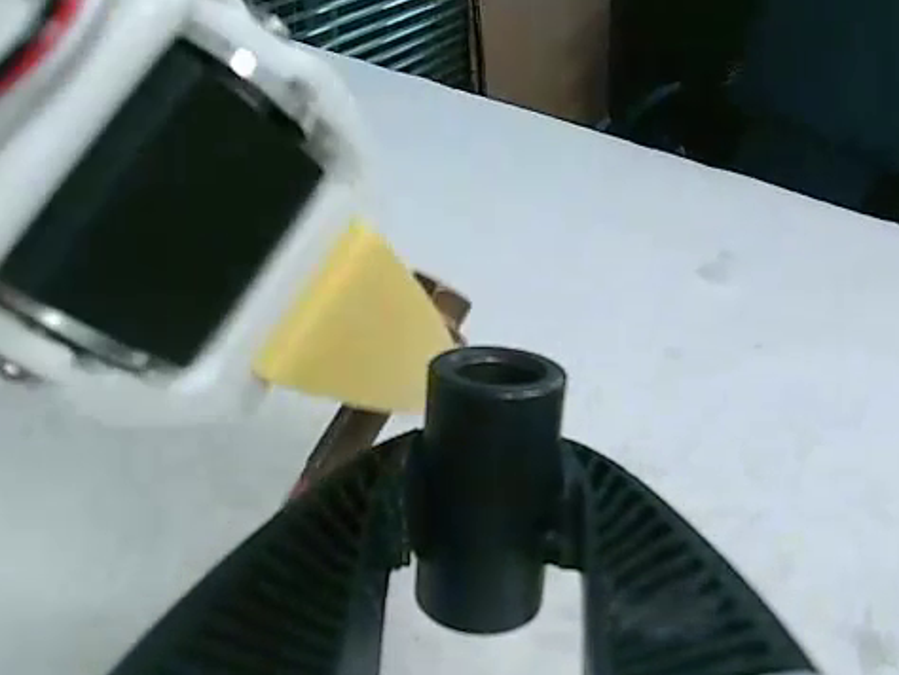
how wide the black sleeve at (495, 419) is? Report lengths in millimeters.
22 millimeters
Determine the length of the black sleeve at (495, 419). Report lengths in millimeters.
41 millimeters
